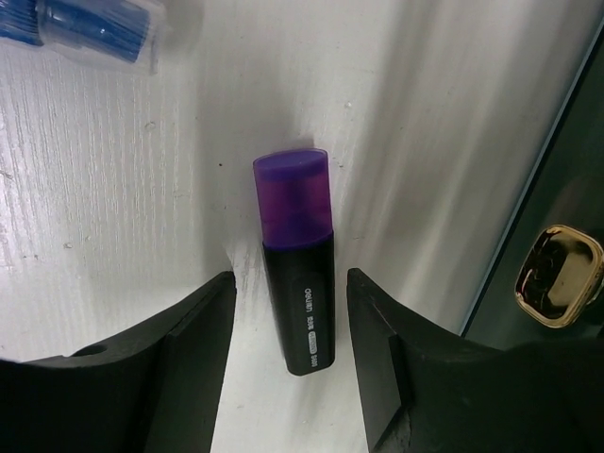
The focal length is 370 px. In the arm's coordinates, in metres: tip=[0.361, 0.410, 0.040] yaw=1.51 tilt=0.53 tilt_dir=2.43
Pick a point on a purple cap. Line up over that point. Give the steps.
Purple cap: pixel (293, 178)
Where the gripper would land: (290, 277)
Offset right in the image ≈ 0.000 m
Offset up in the image ≈ 0.042 m
Image right, in the arm's axes = (cos(yaw), sin(yaw)) = (cos(1.51), sin(1.51)) = (0.061, 0.998)
Image up, in the arm's axes = (-sin(yaw), cos(yaw)) = (-0.998, 0.061)
Move = offset right × image right + offset up × image up = 0.000 × (0.061, 0.998) + 0.042 × (-0.998, 0.061) = (-0.042, 0.003) m
New position = tip + move = (0.361, 0.410) + (-0.042, 0.003) = (0.319, 0.413) m
Length of the move = √((-0.042)² + 0.003²) = 0.042 m
Lined up to begin with (within 0.02 m)? 0.042 ≥ 0.02, so no
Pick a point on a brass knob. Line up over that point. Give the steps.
Brass knob: pixel (561, 280)
Where the gripper would land: (290, 277)
Offset right in the image ≈ 0.096 m
Offset up in the image ≈ 0.000 m
Image right, in the arm's axes = (cos(yaw), sin(yaw)) = (cos(1.51), sin(1.51)) = (0.061, 0.998)
Image up, in the arm's axes = (-sin(yaw), cos(yaw)) = (-0.998, 0.061)
Move = offset right × image right + offset up × image up = 0.096 × (0.061, 0.998) + 0.000 × (-0.998, 0.061) = (0.006, 0.096) m
New position = tip + move = (0.361, 0.410) + (0.006, 0.096) = (0.367, 0.506) m
Length of the move = √(0.006² + 0.096²) = 0.096 m
Lined up to begin with (within 0.02 m)? 0.096 ≥ 0.02, so no
